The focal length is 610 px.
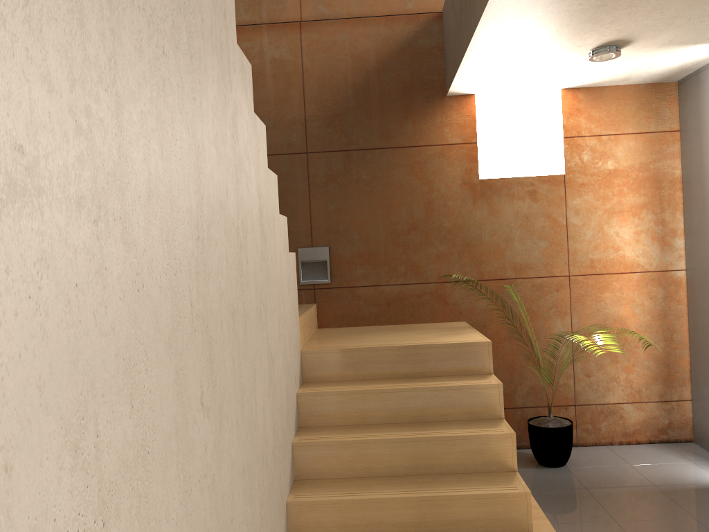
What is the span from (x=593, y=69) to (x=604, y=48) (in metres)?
0.45

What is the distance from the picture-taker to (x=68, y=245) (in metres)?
0.89

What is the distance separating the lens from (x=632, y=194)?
14.1 feet

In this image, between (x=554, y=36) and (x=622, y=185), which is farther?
(x=622, y=185)

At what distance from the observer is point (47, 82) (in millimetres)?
850

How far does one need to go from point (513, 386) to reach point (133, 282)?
3.68 metres

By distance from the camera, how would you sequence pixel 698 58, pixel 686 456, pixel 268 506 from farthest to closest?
pixel 686 456, pixel 698 58, pixel 268 506

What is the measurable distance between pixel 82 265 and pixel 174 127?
56 centimetres

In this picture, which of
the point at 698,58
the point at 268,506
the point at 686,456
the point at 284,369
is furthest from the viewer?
the point at 686,456

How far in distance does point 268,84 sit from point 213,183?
2.88 meters

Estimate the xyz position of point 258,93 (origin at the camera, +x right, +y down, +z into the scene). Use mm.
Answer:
(-684, -1228, 4382)

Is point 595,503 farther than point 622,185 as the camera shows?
No

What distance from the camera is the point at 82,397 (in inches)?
35.5

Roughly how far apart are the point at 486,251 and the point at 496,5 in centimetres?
192

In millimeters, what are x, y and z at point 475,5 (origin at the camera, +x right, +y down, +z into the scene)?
(600, -1294, 3048)

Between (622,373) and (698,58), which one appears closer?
(698,58)

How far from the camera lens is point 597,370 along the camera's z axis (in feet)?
14.2

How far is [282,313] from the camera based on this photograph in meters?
2.83

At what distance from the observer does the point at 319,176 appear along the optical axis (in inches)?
172

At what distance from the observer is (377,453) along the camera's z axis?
289 centimetres

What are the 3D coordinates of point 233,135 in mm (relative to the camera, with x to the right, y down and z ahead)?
(-394, -425, 2002)

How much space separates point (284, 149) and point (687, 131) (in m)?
2.77

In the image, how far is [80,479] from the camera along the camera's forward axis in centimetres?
89
